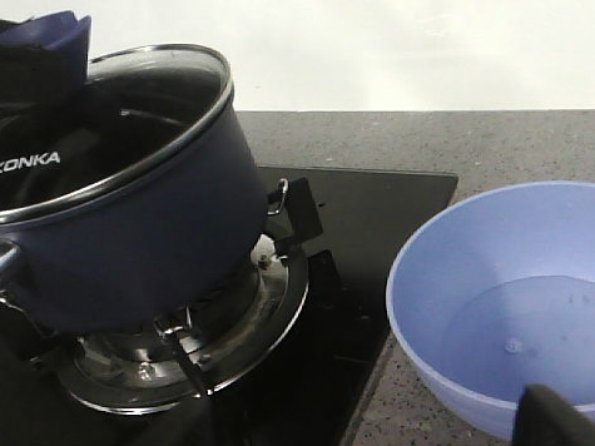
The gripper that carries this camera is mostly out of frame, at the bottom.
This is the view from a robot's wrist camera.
the light blue bowl at <581, 290> left/right of gripper: Right.
distance, fingertips to the black cooktop: 13.0 inches.
